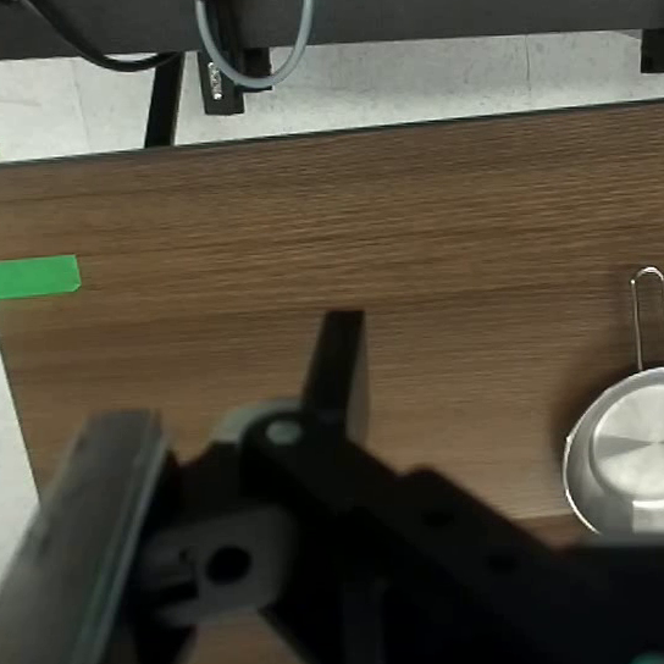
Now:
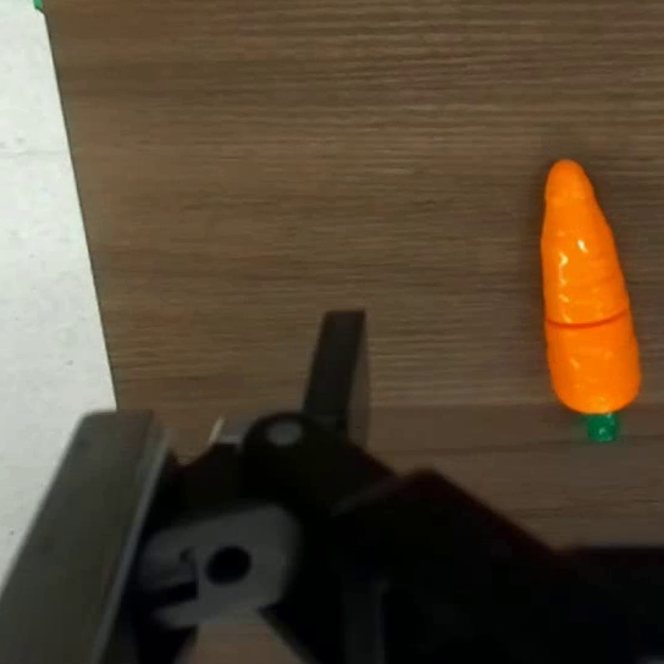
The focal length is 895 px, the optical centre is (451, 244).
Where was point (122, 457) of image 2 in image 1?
on the gripper
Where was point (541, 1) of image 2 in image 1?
[292, 318]
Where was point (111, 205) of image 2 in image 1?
[43, 444]
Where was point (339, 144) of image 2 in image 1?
[183, 400]
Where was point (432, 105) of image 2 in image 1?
[236, 375]
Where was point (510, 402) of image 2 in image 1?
hidden
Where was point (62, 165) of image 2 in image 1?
out of view
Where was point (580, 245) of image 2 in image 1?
hidden
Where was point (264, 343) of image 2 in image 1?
hidden
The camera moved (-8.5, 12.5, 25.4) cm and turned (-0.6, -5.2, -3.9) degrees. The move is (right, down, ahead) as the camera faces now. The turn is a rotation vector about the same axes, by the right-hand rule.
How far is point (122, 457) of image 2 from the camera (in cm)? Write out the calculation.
In image 1: it moves with the camera, so can't triangulate
Depth: about 11.0 cm
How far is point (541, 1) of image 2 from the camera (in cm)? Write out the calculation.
In image 1: (292, 318)
Lens distortion: small
Corrected for the turn = (292, 318) rotated by (0.6, 5.2, 3.9) degrees = (370, 300)
Disparity in y = 300 - 1 = 299 px
Pixels from centre = 300 - 244 = 56 px
Depth = (focal length * move down - pixels from centre * move ahead) / disparity = (895 * 12.5 - 56 * 25.4) / 299 = (11187.5 - 1422.4) / 299 = 9765.1 / 299 = 32.7 cm
